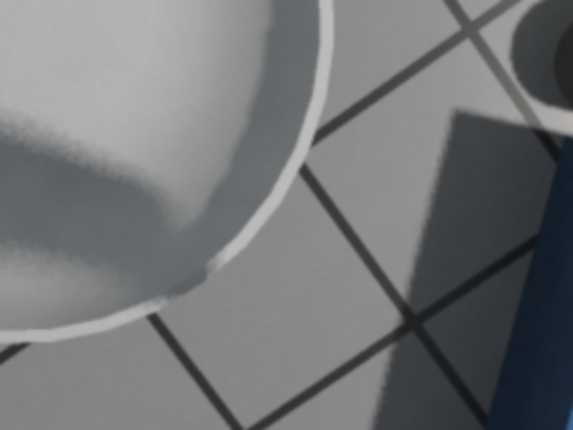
Q1. Find the real distance, not the image one, between the point at (391, 105) and the bowl @ (3, 9). Report lengths in cm.
A1. ~10.6 centimetres

Q2. Estimate how far from the lens the point at (539, 250) is. Report lengths in cm.
A2. ~28.3 centimetres

Q3. Camera distance of the bowl @ (3, 9)? Report lengths in cm.
A3. ~27.0 centimetres

Q4. Say whether the point at (391, 105) is located less than 55 centimetres from the camera that shot this.
A4. Yes

